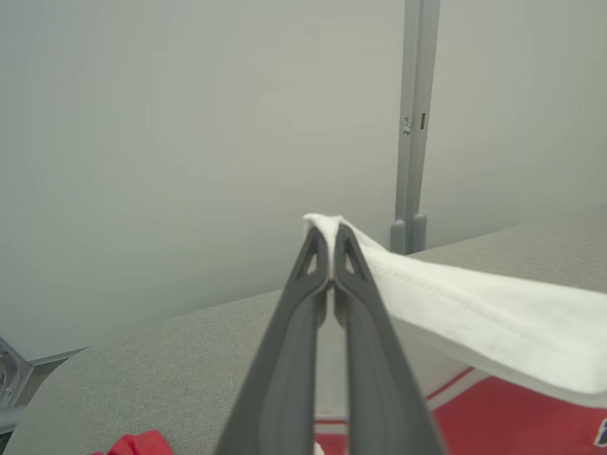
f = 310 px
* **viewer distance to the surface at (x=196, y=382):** 35.3 centimetres
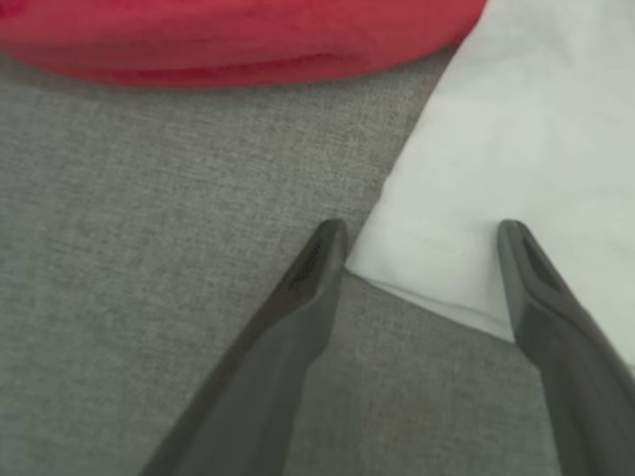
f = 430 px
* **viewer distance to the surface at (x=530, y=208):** 9.4 centimetres
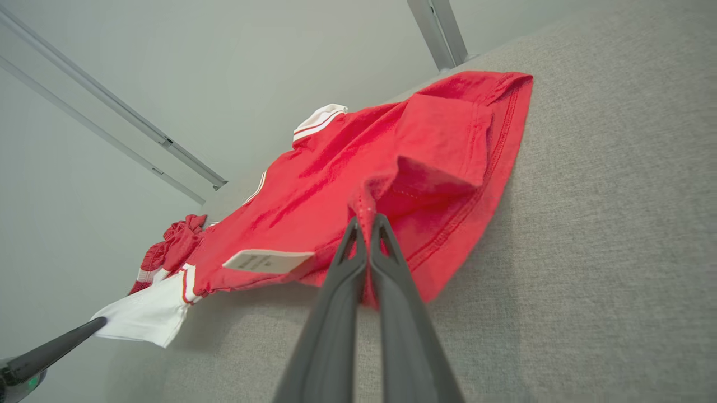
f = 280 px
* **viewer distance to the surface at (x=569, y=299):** 14.9 centimetres
